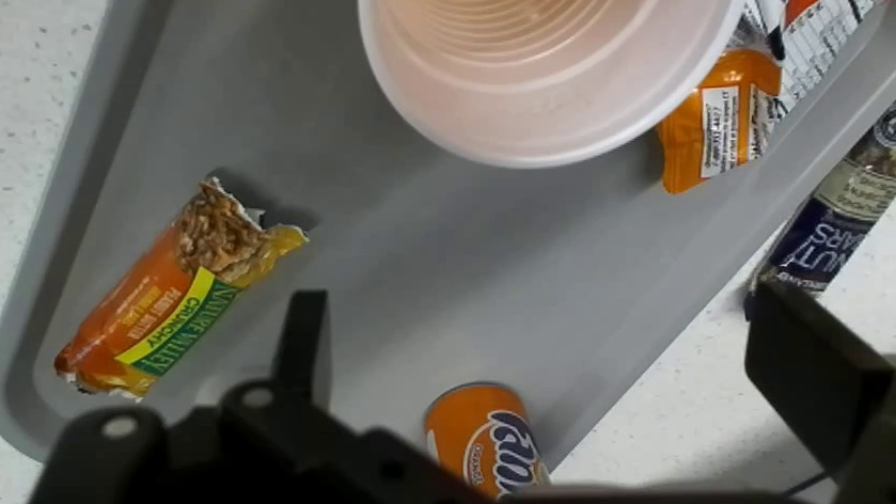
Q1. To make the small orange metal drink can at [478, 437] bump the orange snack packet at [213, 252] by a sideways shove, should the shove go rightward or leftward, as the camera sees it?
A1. leftward

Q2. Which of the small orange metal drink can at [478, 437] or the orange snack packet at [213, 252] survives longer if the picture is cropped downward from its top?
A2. the small orange metal drink can

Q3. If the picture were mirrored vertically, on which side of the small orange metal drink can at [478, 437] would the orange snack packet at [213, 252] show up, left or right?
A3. left

